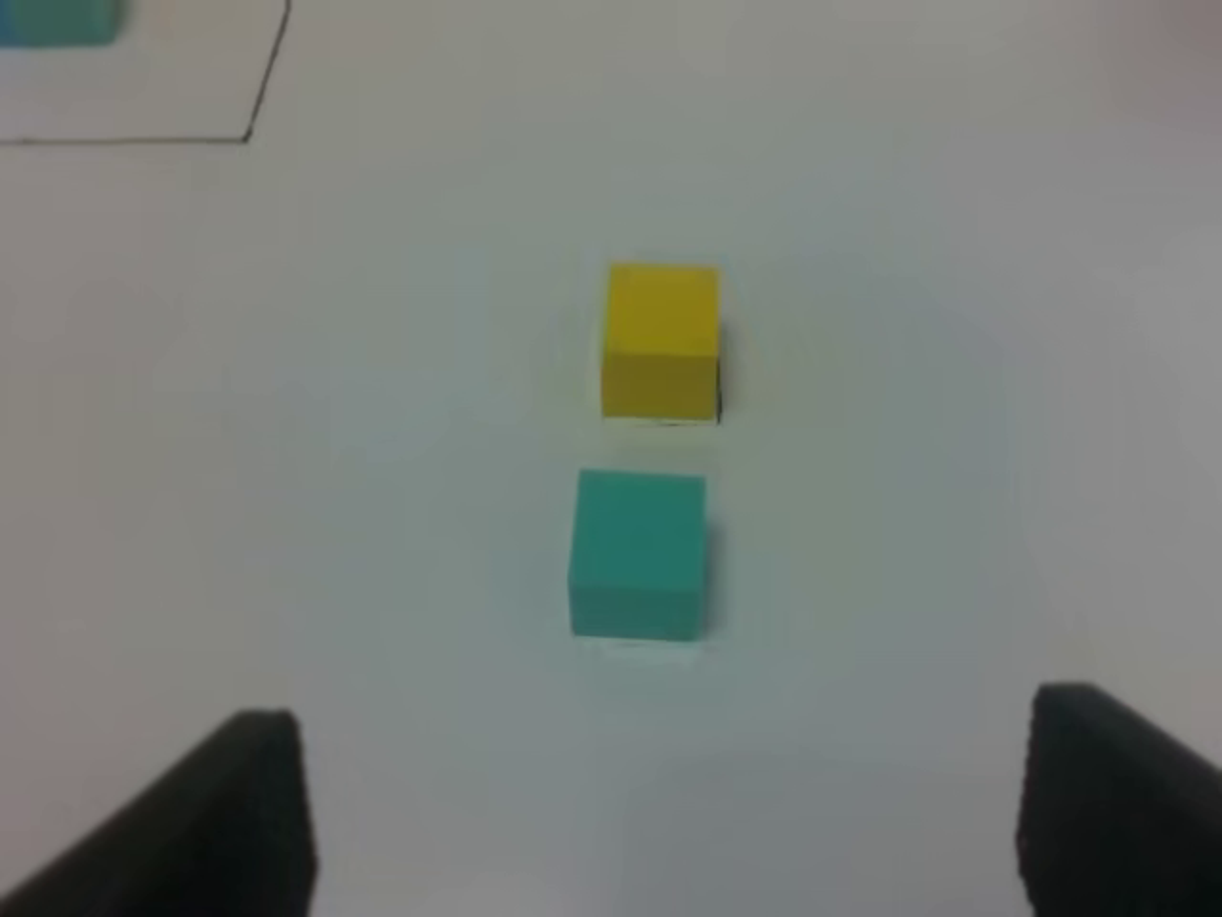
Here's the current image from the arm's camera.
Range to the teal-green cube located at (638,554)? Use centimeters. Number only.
35.3

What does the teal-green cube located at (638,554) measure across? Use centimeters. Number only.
4.1

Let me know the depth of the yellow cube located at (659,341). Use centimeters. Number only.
39.9

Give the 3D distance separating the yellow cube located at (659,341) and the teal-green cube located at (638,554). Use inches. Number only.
3.3

